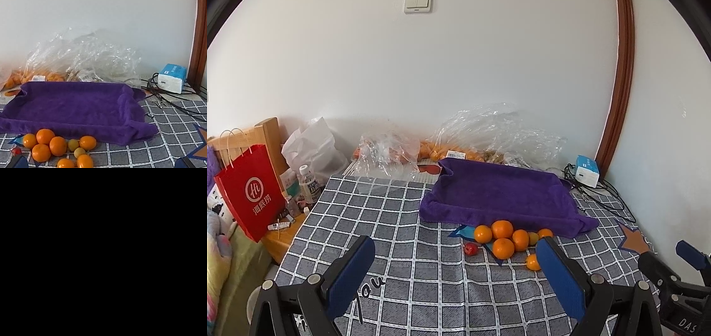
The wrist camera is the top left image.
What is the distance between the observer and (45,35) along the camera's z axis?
63.9cm

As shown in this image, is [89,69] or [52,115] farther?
[89,69]

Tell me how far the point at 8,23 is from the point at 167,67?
64.9cm

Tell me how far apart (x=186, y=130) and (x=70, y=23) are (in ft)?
1.751

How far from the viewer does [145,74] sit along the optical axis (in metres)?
0.716

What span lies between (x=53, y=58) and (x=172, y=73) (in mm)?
434

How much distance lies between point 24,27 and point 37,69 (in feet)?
0.597

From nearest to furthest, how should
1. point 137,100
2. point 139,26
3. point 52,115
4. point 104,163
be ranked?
1. point 104,163
2. point 52,115
3. point 137,100
4. point 139,26

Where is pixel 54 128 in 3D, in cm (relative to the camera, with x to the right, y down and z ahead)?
(-11.0, 9.8, 36.9)

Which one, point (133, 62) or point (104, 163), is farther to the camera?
point (133, 62)

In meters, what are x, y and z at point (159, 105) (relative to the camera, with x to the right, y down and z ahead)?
(0.168, 0.062, 0.500)

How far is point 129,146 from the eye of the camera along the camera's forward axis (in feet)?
1.173

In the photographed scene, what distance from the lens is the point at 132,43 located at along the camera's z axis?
67.4 cm

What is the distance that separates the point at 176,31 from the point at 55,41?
478mm

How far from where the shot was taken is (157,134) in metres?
0.384

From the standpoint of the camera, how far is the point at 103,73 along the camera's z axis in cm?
60.9

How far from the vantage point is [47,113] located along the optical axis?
1.489 ft

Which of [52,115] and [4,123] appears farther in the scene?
[52,115]

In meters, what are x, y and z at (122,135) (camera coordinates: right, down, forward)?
(0.041, 0.108, 0.359)

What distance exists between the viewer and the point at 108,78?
1.952 feet

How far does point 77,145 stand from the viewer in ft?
1.115

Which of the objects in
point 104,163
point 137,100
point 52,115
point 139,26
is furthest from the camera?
point 139,26

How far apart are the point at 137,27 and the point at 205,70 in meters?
0.338
